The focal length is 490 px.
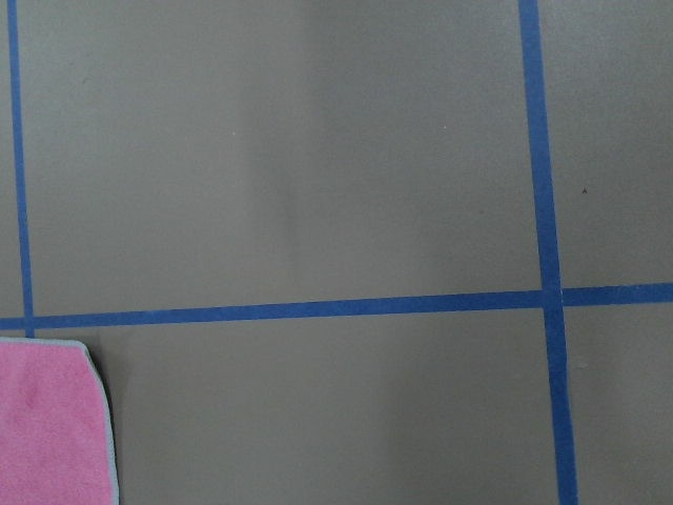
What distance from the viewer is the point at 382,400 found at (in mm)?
302

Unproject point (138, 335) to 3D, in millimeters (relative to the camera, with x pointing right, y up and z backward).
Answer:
(-148, -63, -363)

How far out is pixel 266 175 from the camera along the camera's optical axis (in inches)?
12.94

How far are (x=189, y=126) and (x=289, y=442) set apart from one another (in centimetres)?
23.0

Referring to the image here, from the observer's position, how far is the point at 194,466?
1.135 feet

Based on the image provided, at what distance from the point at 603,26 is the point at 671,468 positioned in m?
0.238

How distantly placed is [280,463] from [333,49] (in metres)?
0.274

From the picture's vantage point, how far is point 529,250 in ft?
0.902

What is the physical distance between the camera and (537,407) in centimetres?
27.3

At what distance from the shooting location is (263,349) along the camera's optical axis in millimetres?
328

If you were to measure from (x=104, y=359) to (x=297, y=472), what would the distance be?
173mm

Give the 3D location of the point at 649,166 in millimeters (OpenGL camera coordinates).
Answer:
(165, 44, -256)

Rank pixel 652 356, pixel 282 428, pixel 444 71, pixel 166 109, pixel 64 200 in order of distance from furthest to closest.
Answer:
1. pixel 64 200
2. pixel 166 109
3. pixel 282 428
4. pixel 444 71
5. pixel 652 356

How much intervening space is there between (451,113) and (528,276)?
0.346ft

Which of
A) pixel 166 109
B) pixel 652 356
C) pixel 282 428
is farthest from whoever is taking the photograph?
pixel 166 109

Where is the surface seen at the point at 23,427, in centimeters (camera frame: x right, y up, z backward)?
(-25.7, -14.5, -39.6)

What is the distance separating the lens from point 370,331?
0.304 m

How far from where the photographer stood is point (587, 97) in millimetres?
266

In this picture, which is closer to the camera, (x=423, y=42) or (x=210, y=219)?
(x=423, y=42)

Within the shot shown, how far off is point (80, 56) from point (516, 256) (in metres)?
0.359

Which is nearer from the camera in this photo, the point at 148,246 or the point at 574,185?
the point at 574,185

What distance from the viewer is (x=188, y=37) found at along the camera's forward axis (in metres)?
0.350

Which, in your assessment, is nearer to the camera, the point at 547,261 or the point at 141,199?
the point at 547,261
